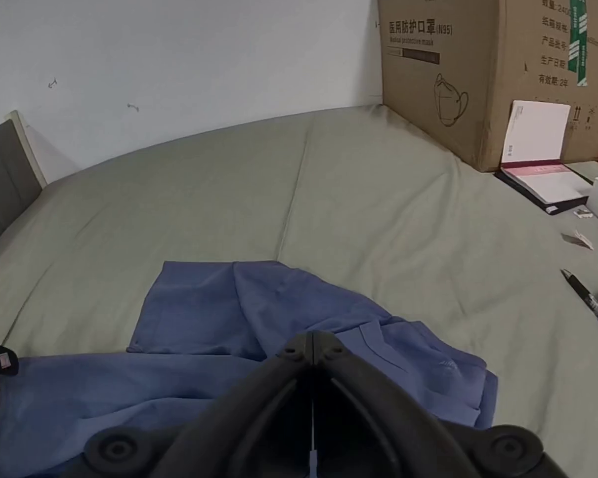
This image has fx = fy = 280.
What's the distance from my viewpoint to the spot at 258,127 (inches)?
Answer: Roughly 34.0 in
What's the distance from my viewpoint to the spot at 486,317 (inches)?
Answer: Roughly 10.0 in
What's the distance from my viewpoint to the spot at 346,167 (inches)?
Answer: Roughly 21.7 in
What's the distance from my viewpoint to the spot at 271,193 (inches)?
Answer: Roughly 20.1 in
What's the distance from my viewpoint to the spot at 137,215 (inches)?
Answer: Roughly 20.7 in
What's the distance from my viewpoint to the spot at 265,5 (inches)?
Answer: Roughly 27.5 in
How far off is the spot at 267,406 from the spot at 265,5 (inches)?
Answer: Roughly 40.4 in
